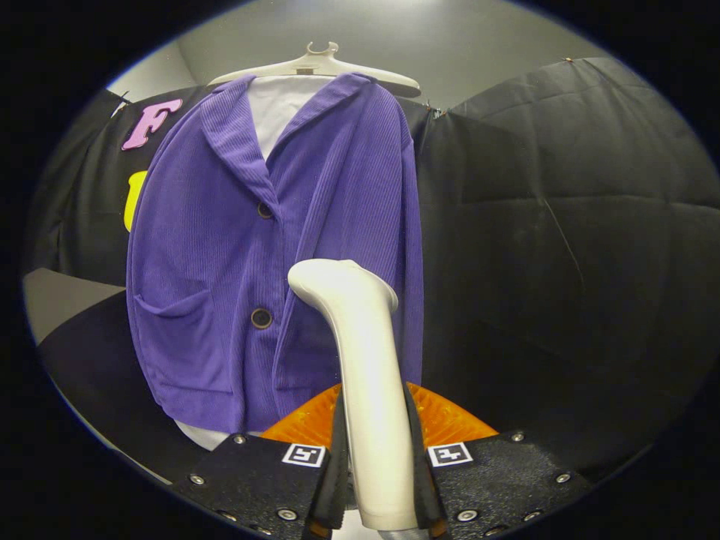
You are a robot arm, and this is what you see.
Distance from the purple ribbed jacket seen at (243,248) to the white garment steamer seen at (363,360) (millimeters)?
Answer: 193 millimeters.
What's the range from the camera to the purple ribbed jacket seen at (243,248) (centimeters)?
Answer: 24.2 centimeters.
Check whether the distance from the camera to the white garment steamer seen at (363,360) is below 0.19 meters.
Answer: Yes.
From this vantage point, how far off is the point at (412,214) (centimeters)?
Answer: 28.3 centimeters.
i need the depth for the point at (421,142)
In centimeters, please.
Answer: 99.6 centimeters.
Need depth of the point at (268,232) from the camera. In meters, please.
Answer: 0.240 meters.
